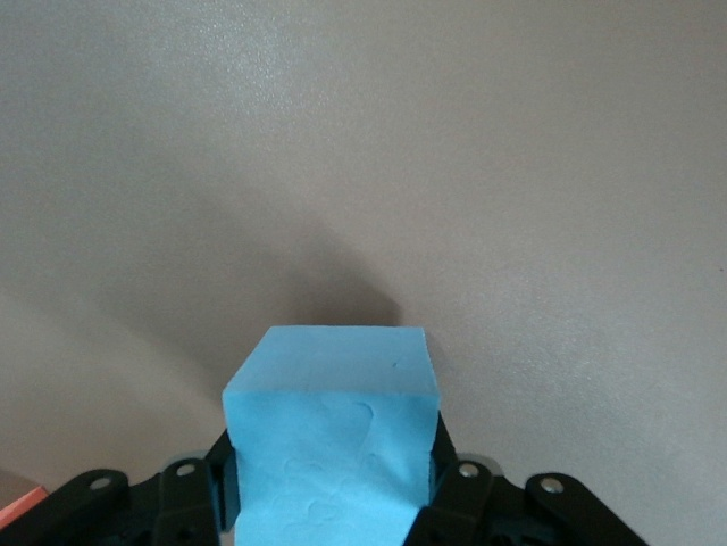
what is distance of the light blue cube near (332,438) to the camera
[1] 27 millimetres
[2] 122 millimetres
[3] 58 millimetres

2

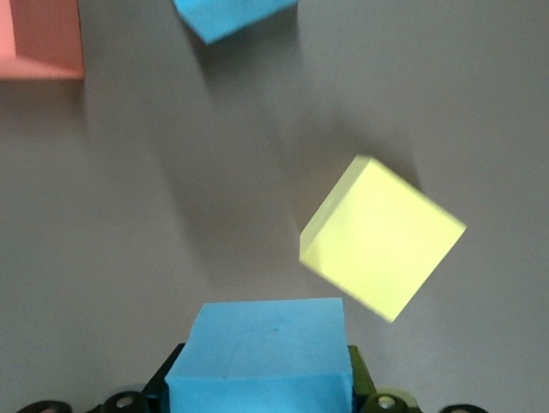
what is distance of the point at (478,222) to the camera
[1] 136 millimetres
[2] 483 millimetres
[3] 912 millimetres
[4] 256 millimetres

4

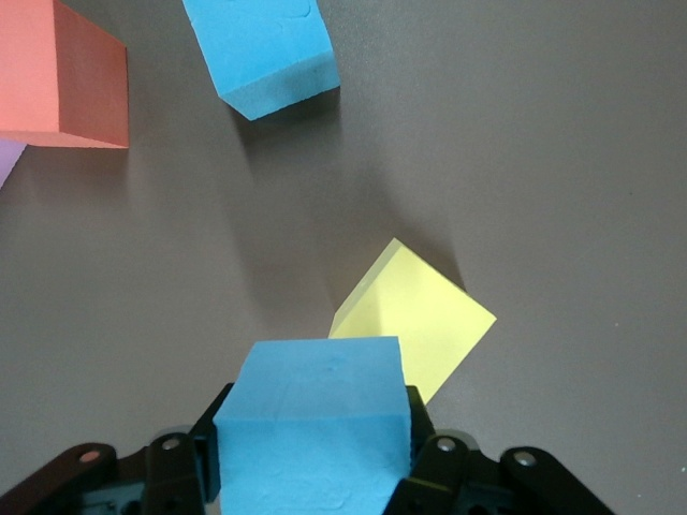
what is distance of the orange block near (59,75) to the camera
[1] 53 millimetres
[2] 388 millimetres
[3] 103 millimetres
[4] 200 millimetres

4

